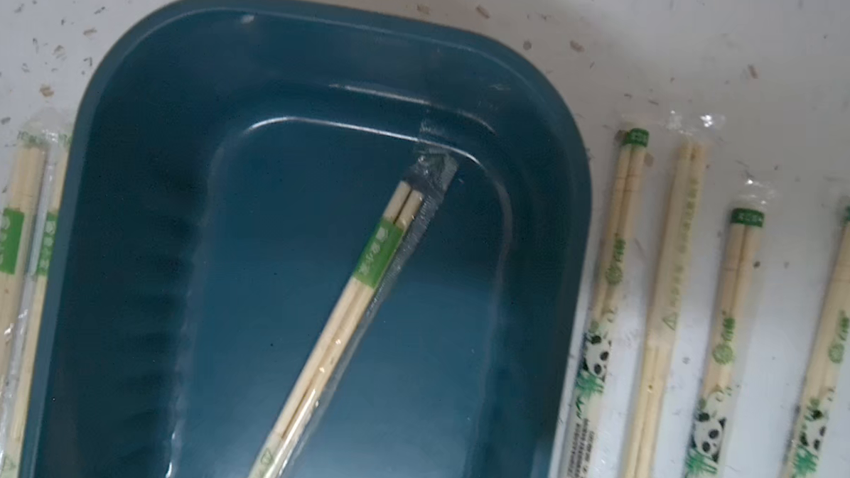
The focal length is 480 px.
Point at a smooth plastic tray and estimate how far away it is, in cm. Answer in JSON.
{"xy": [256, 112], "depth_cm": 20.8}
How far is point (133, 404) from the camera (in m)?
0.21
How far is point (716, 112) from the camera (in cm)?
20.6
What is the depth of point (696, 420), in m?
0.21
